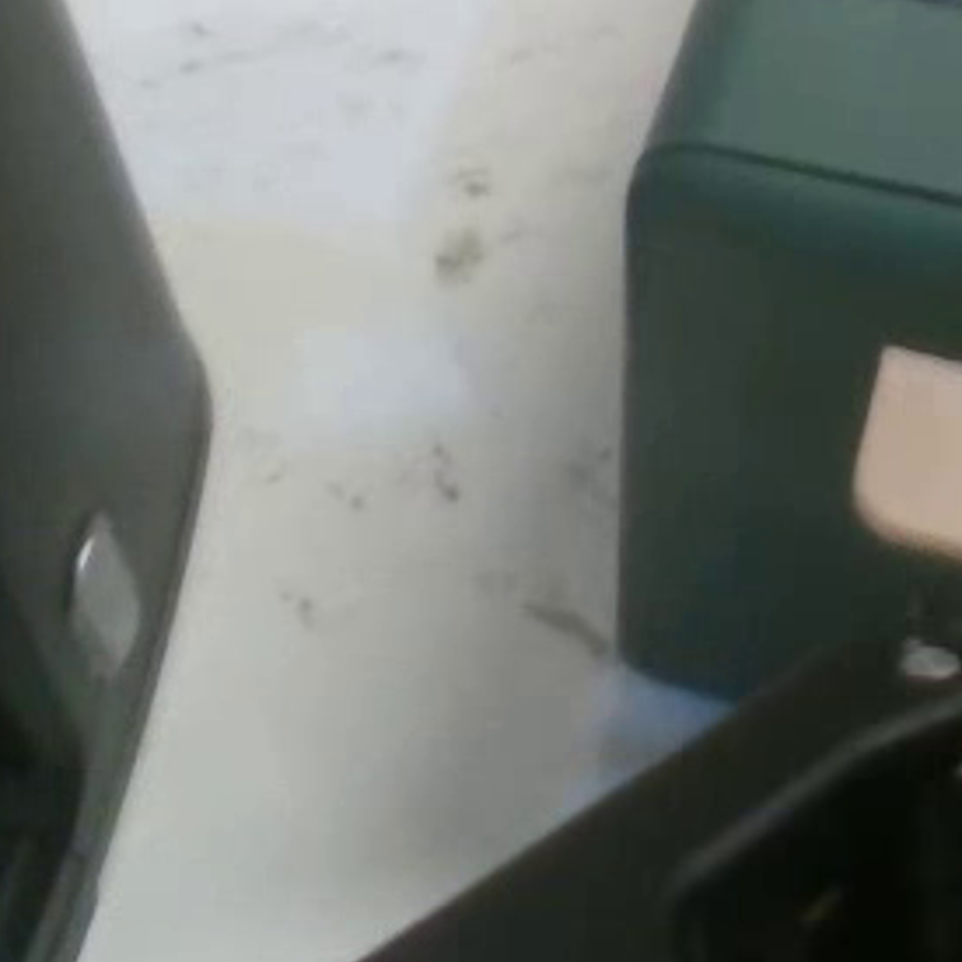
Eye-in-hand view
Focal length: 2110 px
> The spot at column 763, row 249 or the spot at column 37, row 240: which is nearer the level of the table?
The spot at column 37, row 240
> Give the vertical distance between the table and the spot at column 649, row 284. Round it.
0.13 meters
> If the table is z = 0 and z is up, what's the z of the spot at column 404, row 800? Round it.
0.00 meters
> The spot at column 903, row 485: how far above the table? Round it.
0.14 meters
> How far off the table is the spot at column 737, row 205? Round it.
0.15 meters
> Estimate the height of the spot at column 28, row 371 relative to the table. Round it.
0.09 meters
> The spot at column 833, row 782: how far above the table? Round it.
0.25 meters
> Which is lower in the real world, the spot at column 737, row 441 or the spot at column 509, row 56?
The spot at column 509, row 56
